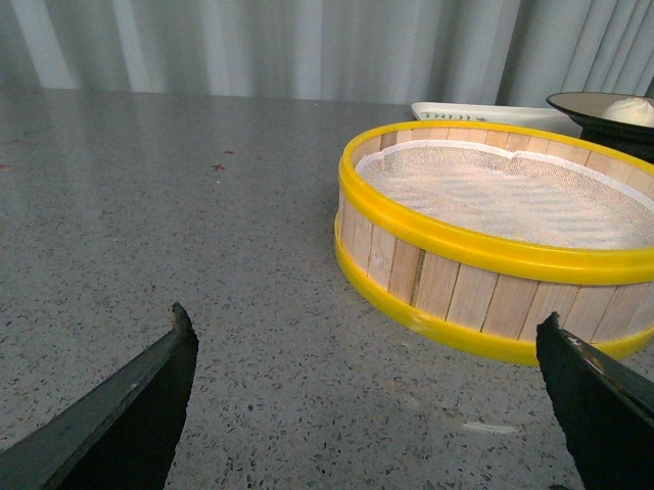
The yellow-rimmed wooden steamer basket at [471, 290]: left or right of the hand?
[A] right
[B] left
[A] right

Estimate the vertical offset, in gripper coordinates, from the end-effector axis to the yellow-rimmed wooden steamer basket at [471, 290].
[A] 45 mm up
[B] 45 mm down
[B] 45 mm down

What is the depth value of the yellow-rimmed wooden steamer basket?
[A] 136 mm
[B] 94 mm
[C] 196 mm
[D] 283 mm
[C] 196 mm

